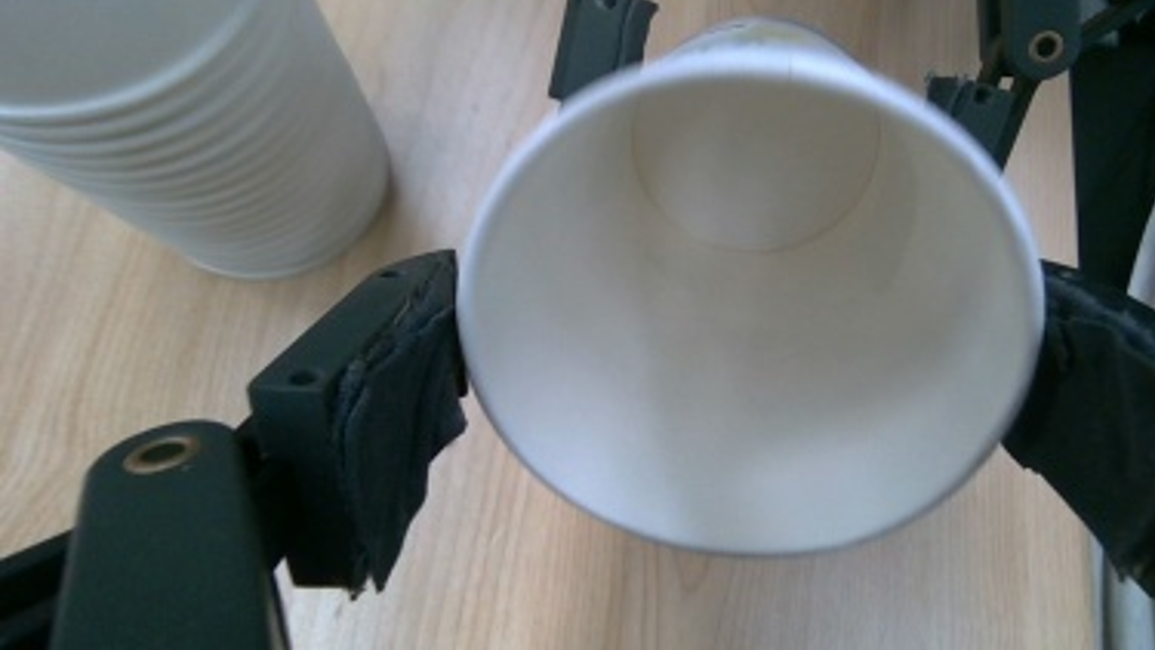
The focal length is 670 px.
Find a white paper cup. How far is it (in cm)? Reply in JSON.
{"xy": [749, 288], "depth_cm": 13.4}
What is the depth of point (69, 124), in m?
0.12
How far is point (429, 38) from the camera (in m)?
0.24
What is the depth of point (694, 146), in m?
0.13
